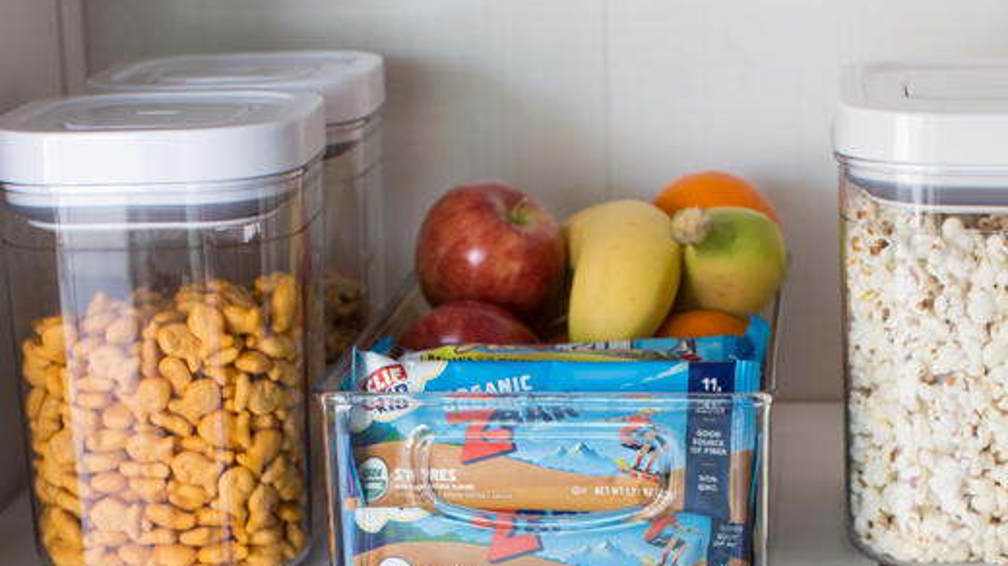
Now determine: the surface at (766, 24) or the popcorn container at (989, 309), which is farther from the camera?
The surface at (766, 24).
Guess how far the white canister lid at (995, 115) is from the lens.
79.2 cm.
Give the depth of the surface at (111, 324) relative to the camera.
80.9 cm.
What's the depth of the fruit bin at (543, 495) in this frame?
80.5 cm.
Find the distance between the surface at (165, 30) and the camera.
103.8 cm.
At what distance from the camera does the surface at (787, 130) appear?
102.5 cm.
